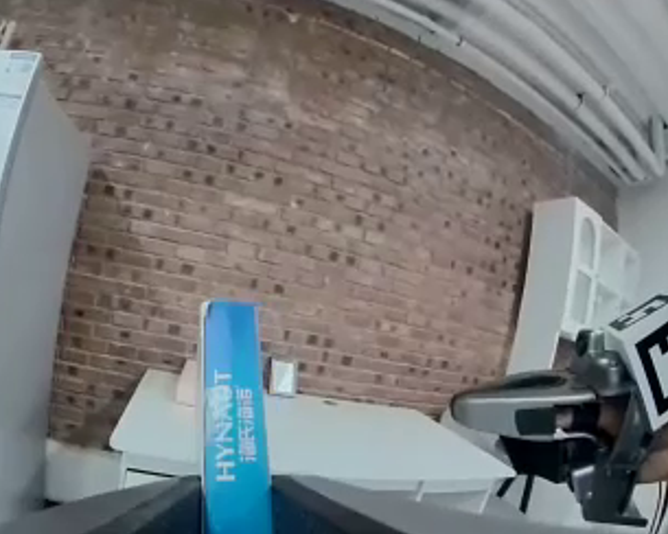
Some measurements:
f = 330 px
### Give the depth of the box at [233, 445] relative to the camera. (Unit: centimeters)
The camera sees the box at [233, 445] at a depth of 9.9 cm.

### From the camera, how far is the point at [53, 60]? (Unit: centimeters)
The camera sees the point at [53, 60] at a depth of 92.0 cm.

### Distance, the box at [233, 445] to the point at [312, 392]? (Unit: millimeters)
As the crow flies, the box at [233, 445] to the point at [312, 392] is 1310 mm.

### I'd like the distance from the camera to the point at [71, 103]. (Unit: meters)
From where the picture was taken, the point at [71, 103] is about 0.952 m away.

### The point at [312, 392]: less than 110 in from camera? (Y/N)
Y.

